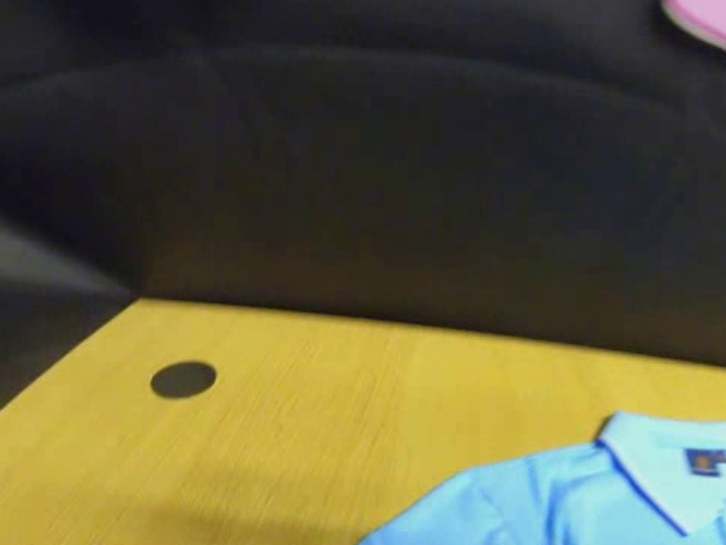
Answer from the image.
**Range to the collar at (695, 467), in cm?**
26.4 cm.

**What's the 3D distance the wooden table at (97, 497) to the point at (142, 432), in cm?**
6.2 cm.

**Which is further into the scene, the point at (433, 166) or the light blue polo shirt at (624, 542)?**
The point at (433, 166).

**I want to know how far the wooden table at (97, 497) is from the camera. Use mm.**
222 mm.

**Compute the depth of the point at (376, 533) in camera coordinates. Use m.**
0.212 m.

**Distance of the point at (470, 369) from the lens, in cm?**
35.7 cm.

